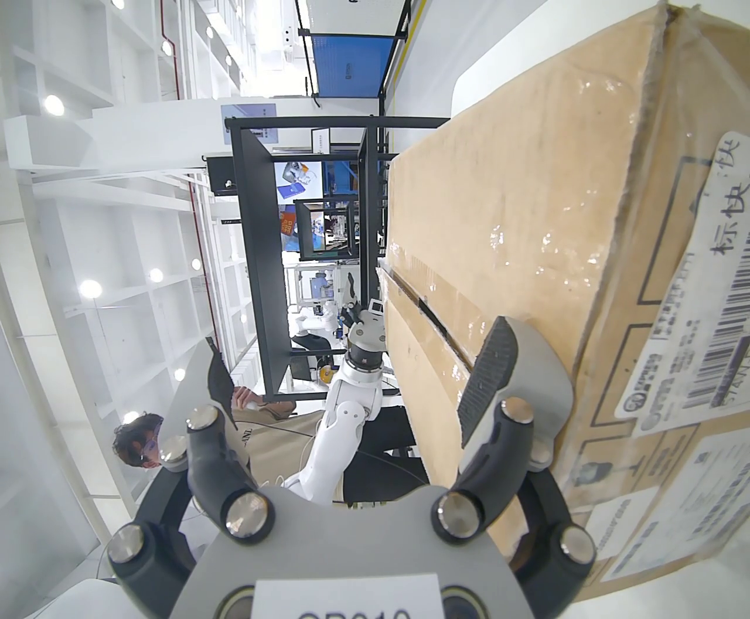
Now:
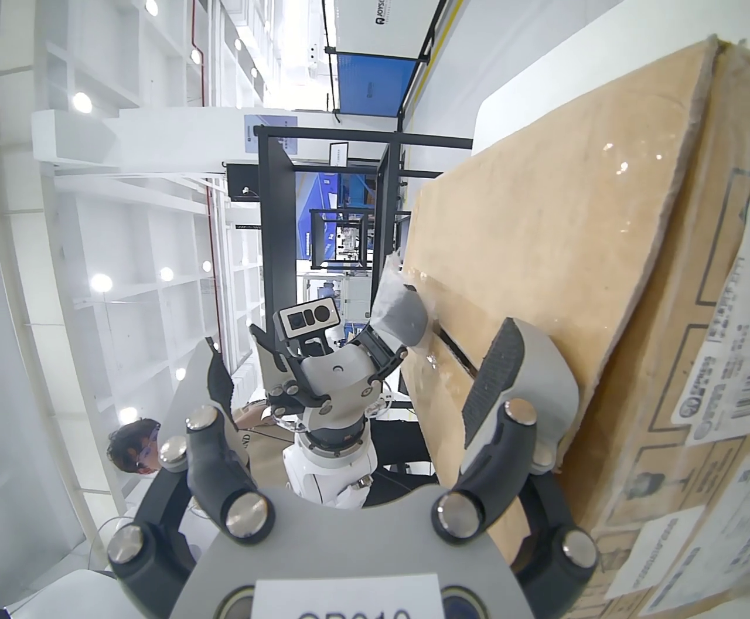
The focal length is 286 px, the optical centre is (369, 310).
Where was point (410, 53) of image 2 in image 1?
[386, 30]
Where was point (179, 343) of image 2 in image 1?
[175, 343]
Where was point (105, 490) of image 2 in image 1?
[114, 495]
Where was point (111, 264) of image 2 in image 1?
[98, 269]
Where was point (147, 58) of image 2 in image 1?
[116, 54]
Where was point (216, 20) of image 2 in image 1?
[185, 9]
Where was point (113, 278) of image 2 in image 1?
[102, 283]
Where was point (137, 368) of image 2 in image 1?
[136, 371]
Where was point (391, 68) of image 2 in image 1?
[368, 47]
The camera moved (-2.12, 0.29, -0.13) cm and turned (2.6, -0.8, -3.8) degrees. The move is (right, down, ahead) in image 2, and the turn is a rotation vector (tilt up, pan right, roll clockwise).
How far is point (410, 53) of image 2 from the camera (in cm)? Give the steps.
In image 1: (386, 30)
Lens distortion: too large to triangulate
Depth by eye ~ 272.0 cm
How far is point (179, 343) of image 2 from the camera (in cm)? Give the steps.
In image 1: (175, 343)
Lens distortion: small
With the camera's turn undone = (175, 343) rotated by (-2.6, 0.8, 3.8) degrees = (178, 343)
Parallax in x = 178 - 179 = -1 px, too small to triangulate
Depth by eye ~ 443.1 cm
